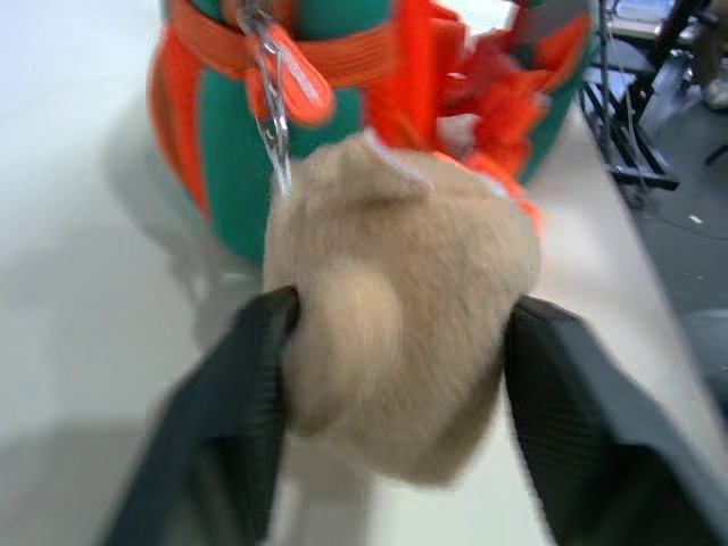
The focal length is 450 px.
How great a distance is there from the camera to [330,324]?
0.079 metres

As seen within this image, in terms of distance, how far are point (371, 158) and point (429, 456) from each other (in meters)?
0.060

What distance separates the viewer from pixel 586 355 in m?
0.071

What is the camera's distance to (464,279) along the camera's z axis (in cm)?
8.4

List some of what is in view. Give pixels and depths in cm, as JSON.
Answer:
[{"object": "plush toy", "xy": [398, 330], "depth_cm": 8.4}]

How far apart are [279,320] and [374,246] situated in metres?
0.024

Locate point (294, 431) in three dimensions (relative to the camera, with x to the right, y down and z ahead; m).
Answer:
(-0.013, 0.028, 0.080)

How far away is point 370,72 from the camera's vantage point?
0.469 ft

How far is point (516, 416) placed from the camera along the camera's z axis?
0.082m

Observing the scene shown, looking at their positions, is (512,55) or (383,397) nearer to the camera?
(383,397)

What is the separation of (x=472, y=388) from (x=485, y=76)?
21.6cm

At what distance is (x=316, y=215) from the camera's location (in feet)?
0.307

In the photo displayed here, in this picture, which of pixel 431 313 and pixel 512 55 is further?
pixel 512 55

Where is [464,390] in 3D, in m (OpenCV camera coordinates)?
(0.019, 0.022, 0.085)

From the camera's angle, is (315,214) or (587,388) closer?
(587,388)

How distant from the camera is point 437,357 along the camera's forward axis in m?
0.083

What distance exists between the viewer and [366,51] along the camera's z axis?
0.138 metres
